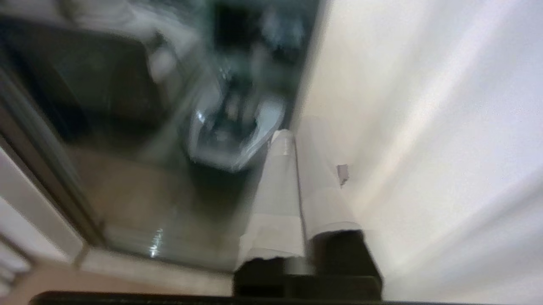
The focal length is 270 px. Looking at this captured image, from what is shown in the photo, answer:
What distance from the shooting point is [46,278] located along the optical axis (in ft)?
3.593

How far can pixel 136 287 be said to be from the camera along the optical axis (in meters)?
1.116

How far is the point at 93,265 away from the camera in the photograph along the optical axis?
3.726 ft

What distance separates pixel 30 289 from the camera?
3.601 ft

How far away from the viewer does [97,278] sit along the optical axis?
44.15 inches

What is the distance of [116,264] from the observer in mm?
1154
